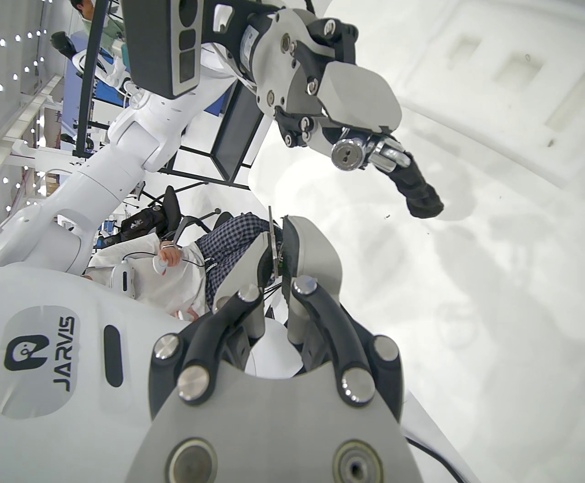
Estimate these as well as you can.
<question>how far away is point (266, 142) from the camera in this shot
Options: 115 cm | 187 cm | 70 cm</question>
<answer>70 cm</answer>
<question>Could you estimate how far point (365, 355) is from the camera?
Options: 13 cm | 7 cm</question>
<answer>7 cm</answer>
<question>How much distance separates the camera from point (358, 197)?
Options: 47 cm | 27 cm | 15 cm | 84 cm</question>
<answer>47 cm</answer>
<question>Can you tell how far point (191, 185) is from the camera?
Options: 235 cm | 109 cm | 508 cm | 1095 cm</question>
<answer>235 cm</answer>
<question>depth of point (125, 393)
Options: 14 cm | 9 cm | 21 cm</question>
<answer>21 cm</answer>
